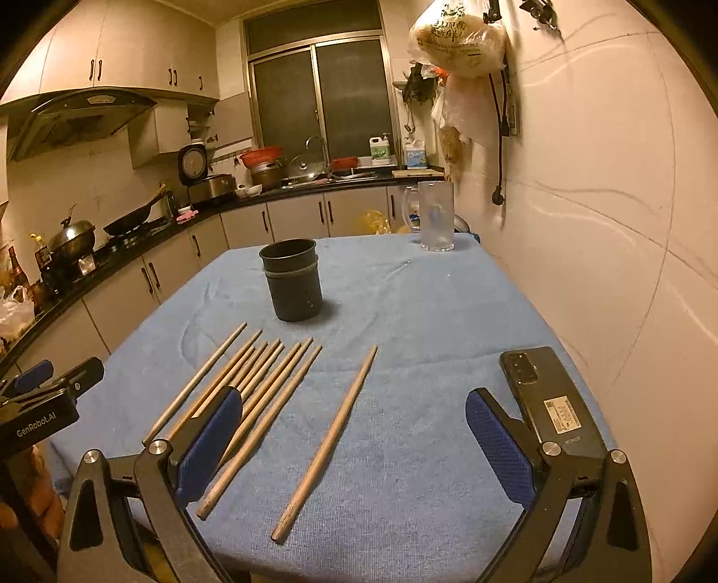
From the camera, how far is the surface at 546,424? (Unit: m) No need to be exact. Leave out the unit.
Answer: 0.18
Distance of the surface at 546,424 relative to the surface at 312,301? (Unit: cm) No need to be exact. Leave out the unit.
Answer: 32
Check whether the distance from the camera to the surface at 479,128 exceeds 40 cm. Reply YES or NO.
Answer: YES.
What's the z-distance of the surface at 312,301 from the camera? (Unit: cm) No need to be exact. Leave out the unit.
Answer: 38
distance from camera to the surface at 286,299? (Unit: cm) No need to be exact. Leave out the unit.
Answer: 37
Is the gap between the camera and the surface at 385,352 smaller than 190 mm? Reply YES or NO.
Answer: NO.
